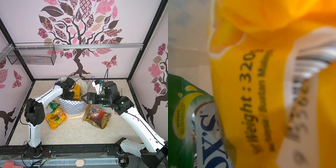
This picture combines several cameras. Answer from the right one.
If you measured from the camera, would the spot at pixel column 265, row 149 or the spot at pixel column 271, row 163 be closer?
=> spot at pixel column 271, row 163
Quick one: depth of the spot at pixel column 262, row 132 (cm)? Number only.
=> 9
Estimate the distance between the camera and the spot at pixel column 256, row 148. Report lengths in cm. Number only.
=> 9
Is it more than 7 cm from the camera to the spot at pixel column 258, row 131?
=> yes
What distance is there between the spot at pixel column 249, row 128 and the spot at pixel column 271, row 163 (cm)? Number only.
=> 4
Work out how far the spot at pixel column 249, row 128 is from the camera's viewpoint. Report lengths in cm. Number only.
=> 9
